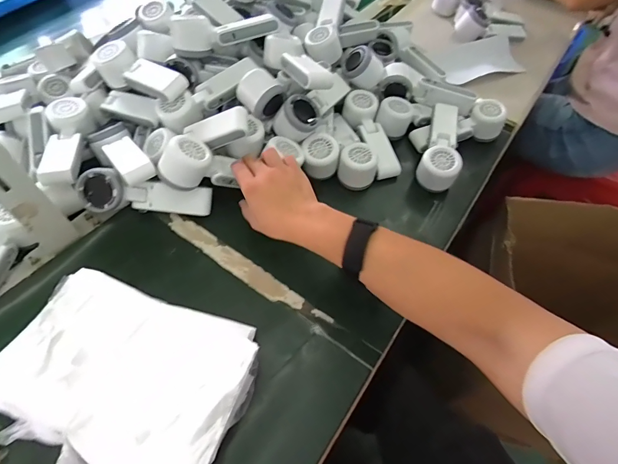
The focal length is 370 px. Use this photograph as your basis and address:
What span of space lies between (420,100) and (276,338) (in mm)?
492

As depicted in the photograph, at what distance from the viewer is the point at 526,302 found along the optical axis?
326 mm

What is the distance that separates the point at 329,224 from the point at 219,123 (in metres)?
0.219

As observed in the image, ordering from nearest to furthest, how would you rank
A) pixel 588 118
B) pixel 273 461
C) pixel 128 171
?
pixel 273 461 < pixel 128 171 < pixel 588 118

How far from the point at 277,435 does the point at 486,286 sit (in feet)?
0.865

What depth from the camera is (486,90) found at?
2.683 feet

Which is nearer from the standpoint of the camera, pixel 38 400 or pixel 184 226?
pixel 38 400

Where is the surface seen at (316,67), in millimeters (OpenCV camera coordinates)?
(11, -229, 513)

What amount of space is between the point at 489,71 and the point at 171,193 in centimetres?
70.7

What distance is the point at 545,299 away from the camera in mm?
1093

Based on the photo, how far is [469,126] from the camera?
25.34 inches

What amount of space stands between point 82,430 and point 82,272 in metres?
0.166

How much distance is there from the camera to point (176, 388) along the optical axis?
0.378m

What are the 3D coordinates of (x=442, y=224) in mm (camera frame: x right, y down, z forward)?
(200, -13, 559)

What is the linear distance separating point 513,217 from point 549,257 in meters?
0.166

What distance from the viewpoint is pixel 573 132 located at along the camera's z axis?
0.857 m

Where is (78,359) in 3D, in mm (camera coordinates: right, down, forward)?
(-230, 126, 379)

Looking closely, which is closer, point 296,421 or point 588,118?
point 296,421

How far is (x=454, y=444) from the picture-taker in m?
0.592

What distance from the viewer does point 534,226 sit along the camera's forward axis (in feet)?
3.013

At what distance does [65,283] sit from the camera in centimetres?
42.4

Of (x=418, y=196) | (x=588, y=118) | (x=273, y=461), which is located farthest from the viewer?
(x=588, y=118)
